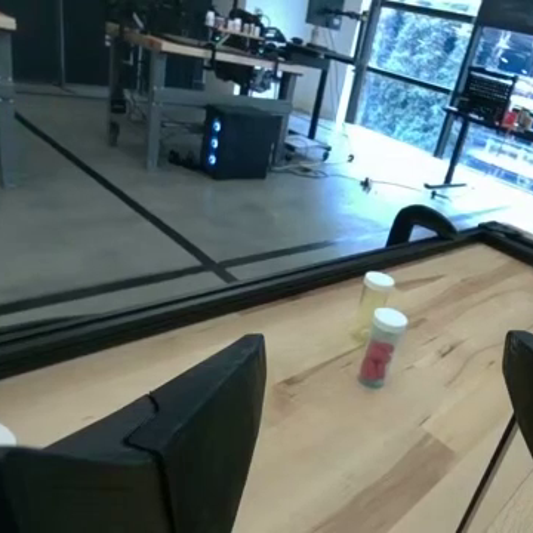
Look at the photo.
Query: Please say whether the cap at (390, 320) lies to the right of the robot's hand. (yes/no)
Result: Yes.
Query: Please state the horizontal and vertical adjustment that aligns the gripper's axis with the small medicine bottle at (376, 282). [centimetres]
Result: It's 2.1 cm to the right and 10.0 cm down.
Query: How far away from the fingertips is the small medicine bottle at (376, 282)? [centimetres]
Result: That's about 31.6 cm.
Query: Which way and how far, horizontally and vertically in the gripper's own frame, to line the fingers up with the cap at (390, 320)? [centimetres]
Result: The alignment correction needed for the cap at (390, 320) in the gripper frame is 2.7 cm to the right and 10.7 cm down.
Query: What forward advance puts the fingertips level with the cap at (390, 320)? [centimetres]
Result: Close to 23.7 cm.
